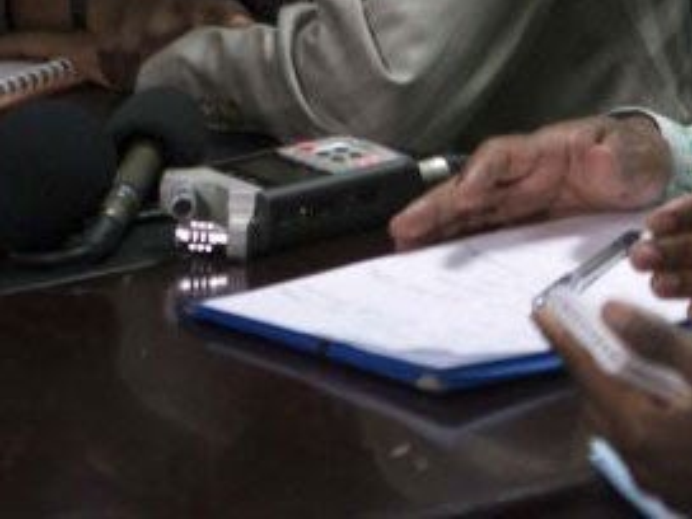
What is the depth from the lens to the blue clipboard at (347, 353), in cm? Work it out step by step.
Edges: (187, 315), (559, 372)
Real size across the line of sight ~ 15.3 cm
Apparent size = sqrt((559 - 187)**2 + (372 - 315)**2) = 376 px
Focal length ~ 5690 px
Distance = focal length * real size / apparent size = 5690 * 15.3 / 376 = 231.5 cm
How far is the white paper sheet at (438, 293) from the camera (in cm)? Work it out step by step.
Edges: (194, 309), (634, 229)
Real size across the line of sight ~ 18.9 cm
Apparent size = sqrt((634 - 194)**2 + (309 - 229)**2) = 447 px
Distance = focal length * real size / apparent size = 5690 * 18.9 / 447 = 240.6 cm
